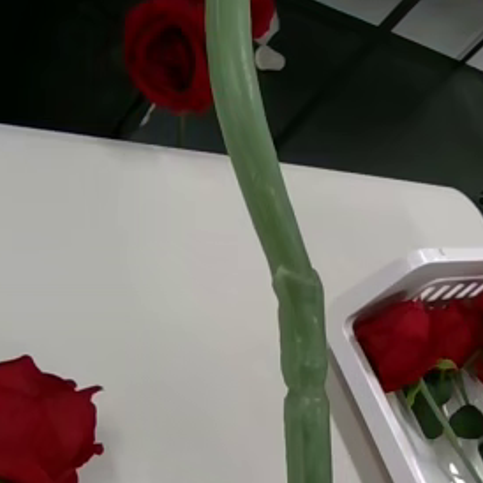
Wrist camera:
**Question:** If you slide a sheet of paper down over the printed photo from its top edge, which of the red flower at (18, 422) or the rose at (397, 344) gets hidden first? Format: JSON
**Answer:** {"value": "the rose"}

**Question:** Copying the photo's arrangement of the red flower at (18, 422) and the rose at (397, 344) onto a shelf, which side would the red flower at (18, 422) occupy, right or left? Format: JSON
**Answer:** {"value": "left"}

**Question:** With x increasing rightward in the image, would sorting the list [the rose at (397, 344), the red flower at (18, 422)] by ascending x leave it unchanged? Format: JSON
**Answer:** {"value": "no"}

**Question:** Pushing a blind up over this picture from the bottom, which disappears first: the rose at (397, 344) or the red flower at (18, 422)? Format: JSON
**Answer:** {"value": "the red flower"}

